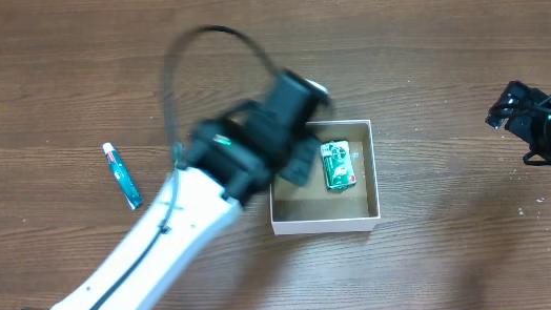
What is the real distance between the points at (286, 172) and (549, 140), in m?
0.330
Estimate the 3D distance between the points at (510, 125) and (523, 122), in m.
0.017
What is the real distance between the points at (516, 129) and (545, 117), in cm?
4.0
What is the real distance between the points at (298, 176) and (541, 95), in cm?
33.8
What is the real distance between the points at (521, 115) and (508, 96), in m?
0.034
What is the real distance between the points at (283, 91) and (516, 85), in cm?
35.4
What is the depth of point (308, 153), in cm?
61.2
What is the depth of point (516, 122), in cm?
63.4
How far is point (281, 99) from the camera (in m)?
0.487
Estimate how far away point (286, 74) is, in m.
0.487
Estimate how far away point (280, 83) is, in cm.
48.7
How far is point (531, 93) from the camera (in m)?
0.632
